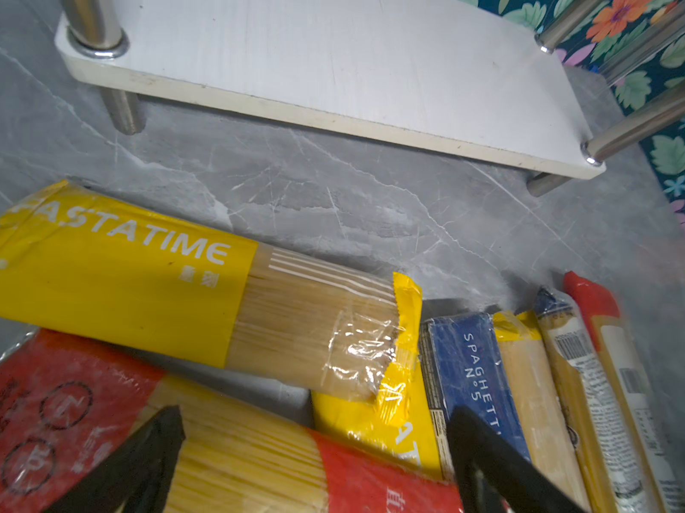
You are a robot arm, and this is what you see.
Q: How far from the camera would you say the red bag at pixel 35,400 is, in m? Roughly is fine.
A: 0.13 m
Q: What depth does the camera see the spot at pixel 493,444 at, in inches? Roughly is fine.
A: 3 in
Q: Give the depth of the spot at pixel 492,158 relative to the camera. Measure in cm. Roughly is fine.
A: 29 cm
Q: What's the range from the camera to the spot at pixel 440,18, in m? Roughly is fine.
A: 0.32 m
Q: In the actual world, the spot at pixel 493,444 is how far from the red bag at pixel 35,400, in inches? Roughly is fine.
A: 8 in
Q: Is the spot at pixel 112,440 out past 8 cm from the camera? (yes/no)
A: yes
